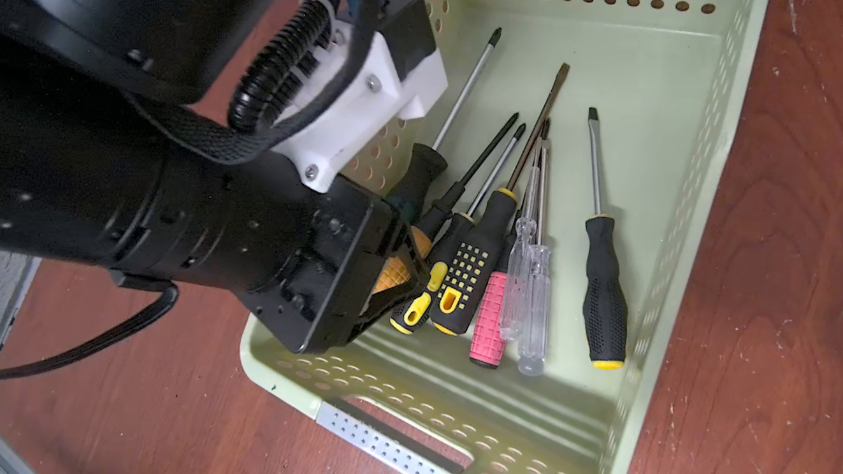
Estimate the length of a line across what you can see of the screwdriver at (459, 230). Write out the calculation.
Real size: about 15.5 cm
Edge pixels: (400, 330), (523, 124)
Apparent size = sqrt((523 - 400)^2 + (330 - 124)^2) = 240 px
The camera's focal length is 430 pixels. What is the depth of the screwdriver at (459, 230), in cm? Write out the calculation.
Distance from the camera = focal length * real size / apparent size = 430 * 15.5 / 240 = 27.8 cm
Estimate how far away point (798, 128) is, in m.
0.248
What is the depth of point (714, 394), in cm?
23.6
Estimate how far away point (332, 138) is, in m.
0.172
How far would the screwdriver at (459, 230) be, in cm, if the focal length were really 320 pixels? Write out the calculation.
Distance from the camera = focal length * real size / apparent size = 320 * 15.5 / 240 = 20.7 cm
